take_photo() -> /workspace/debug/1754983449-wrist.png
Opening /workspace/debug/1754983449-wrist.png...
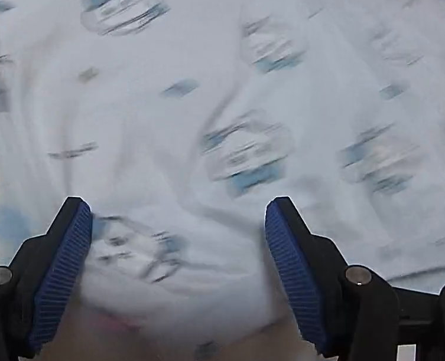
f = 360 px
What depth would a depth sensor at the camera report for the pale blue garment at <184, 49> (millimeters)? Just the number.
174

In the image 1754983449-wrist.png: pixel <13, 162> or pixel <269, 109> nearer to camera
pixel <13, 162>

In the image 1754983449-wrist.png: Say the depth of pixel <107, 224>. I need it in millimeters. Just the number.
128

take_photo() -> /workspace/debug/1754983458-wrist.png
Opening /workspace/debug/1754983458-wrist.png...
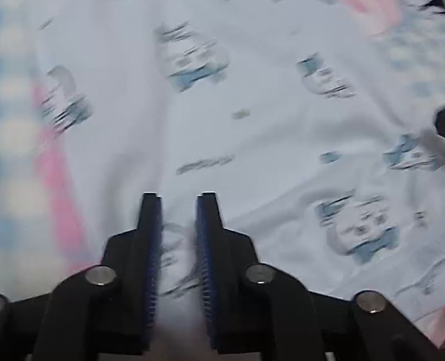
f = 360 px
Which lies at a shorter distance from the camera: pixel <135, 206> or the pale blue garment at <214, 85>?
pixel <135, 206>

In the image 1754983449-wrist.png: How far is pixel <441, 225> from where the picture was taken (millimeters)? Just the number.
187

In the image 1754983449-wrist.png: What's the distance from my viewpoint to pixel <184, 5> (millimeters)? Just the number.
186

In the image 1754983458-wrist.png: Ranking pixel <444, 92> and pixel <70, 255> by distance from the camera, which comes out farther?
pixel <444, 92>

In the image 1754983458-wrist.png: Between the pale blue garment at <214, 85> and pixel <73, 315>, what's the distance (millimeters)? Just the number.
133

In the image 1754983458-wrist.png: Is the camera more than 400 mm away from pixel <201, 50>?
no

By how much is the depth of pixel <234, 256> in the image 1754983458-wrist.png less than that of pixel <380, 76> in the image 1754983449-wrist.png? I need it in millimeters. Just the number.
124

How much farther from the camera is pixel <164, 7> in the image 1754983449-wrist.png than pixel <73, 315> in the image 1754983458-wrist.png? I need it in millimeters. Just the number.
112

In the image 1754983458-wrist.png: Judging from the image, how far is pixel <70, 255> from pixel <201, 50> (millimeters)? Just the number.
123

